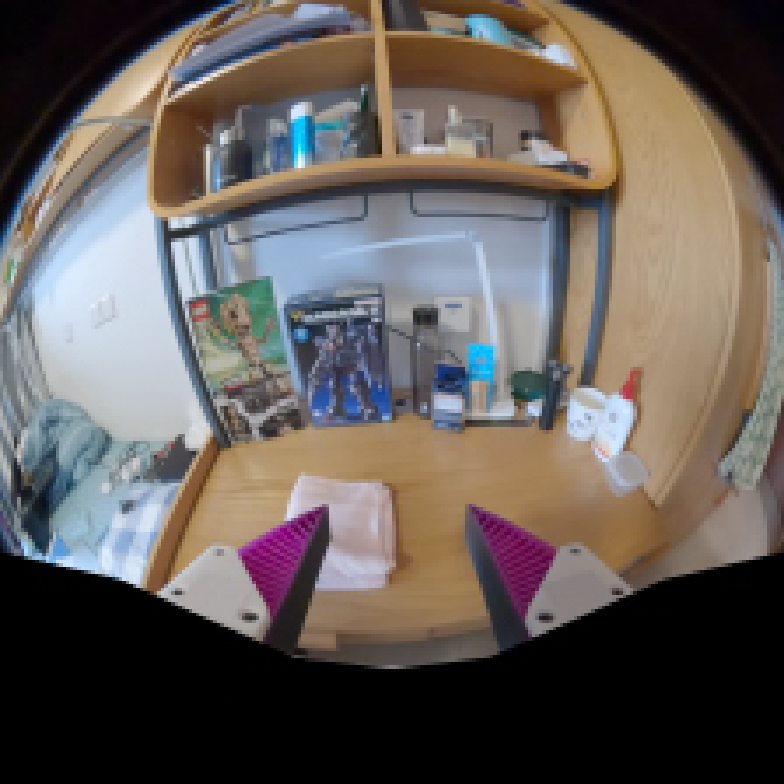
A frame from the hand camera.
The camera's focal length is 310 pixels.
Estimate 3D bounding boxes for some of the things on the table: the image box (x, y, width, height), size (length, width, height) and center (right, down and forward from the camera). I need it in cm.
- pink folded towel: [287, 476, 109, 116]; [19.2, 17.4, 5.6]; [-8.4, 22.3, 45.0] cm

